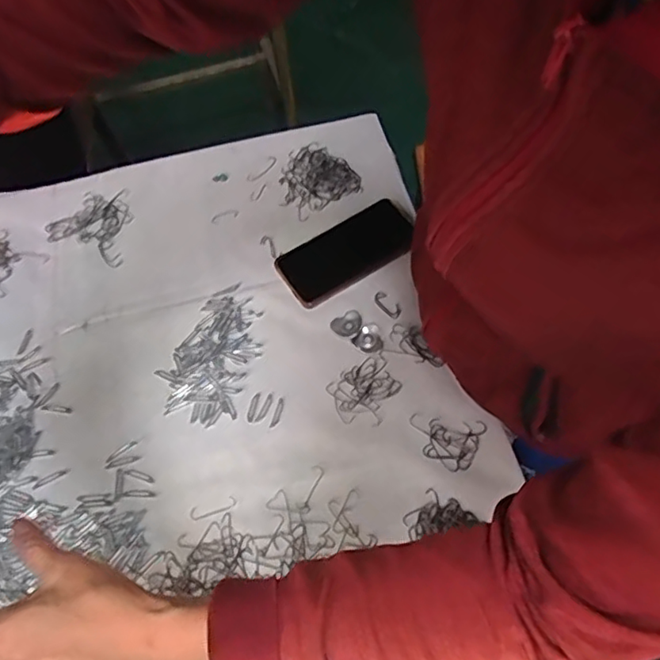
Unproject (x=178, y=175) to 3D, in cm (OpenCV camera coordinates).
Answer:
(-20.2, -20.6, 76.5)

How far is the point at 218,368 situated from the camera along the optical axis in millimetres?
620

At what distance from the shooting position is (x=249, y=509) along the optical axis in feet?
1.806

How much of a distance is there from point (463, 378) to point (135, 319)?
383 millimetres

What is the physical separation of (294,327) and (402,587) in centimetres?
38.2

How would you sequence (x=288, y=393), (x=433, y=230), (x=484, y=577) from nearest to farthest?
(x=484, y=577) < (x=433, y=230) < (x=288, y=393)

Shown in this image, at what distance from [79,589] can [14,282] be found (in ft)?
1.646

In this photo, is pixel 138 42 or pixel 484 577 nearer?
pixel 484 577

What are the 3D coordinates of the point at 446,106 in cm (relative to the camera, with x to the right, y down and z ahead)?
(5.9, -11.3, 28.9)

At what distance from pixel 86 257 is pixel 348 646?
58.1 centimetres

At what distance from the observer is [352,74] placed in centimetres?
183.6

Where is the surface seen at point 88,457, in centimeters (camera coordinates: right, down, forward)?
(-24.7, 13.0, 58.6)

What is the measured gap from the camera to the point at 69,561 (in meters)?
0.327

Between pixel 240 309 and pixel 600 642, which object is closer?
pixel 600 642

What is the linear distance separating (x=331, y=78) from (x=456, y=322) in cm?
155.4

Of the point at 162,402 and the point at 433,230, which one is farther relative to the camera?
the point at 162,402

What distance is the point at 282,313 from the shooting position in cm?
65.2

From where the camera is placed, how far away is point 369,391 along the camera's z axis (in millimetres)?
599

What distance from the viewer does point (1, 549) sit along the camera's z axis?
545mm

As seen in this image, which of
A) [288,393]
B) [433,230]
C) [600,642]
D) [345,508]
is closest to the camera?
[600,642]

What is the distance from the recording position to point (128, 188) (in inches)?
29.78

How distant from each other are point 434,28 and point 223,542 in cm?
46.1

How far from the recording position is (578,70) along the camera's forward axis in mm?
201
